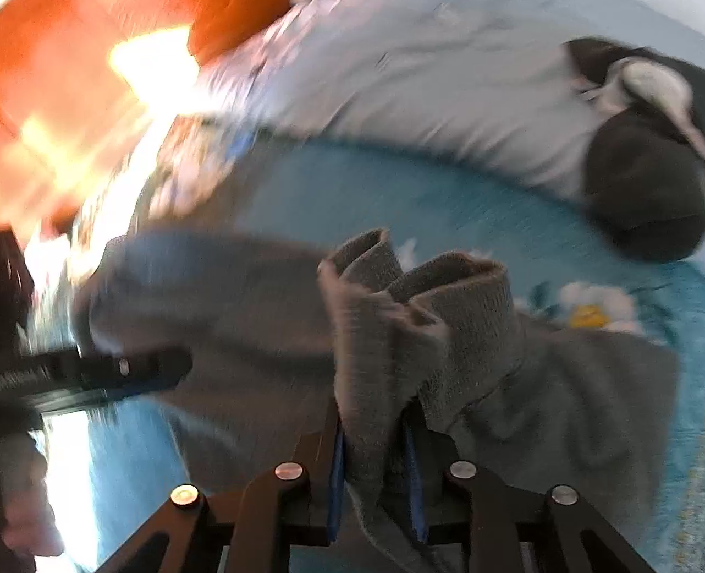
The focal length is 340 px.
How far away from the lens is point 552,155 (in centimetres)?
21.9

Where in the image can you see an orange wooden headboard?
(66, 52)

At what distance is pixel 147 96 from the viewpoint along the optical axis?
0.586 meters

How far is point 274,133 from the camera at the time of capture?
0.410 meters

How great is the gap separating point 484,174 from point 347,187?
0.129m

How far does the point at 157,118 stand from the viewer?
2.013ft

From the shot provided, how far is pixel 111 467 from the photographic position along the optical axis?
0.239 m

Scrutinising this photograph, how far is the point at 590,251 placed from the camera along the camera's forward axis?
21.3 centimetres

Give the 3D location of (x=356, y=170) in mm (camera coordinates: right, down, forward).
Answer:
(3, -116, 324)

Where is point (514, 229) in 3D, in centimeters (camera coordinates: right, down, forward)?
(12.7, -4.8, 24.3)

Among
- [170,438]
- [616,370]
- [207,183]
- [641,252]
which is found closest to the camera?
[616,370]

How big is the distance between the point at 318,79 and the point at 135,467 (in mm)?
438

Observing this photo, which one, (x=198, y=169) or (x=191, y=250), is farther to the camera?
(x=198, y=169)

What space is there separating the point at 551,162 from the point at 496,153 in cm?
4.7

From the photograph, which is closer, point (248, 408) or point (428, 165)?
point (248, 408)

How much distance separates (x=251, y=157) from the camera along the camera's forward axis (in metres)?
0.399

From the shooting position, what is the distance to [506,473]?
0.454 ft

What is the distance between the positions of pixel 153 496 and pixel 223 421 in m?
0.122
